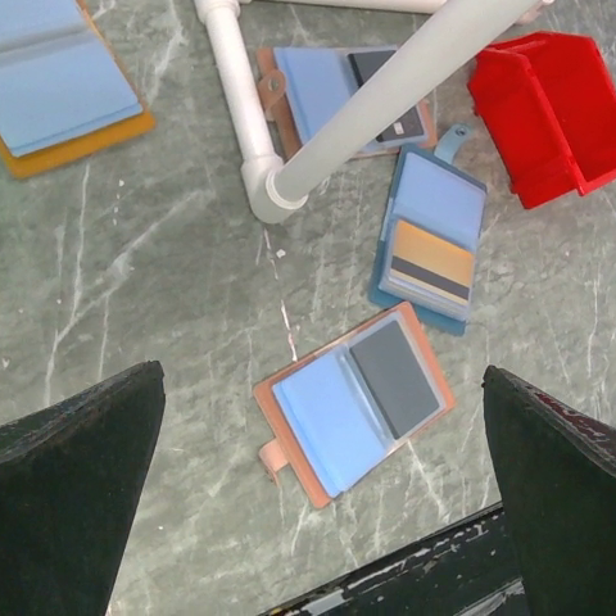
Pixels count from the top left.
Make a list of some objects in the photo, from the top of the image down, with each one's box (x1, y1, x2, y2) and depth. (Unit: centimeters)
white pipe frame: [194, 0, 553, 223]; 23.3 cm
blue and brown board: [255, 46, 438, 159]; 46.4 cm
blue board: [368, 145, 486, 335]; 51.1 cm
blue and brown board: [254, 303, 454, 508]; 42.8 cm

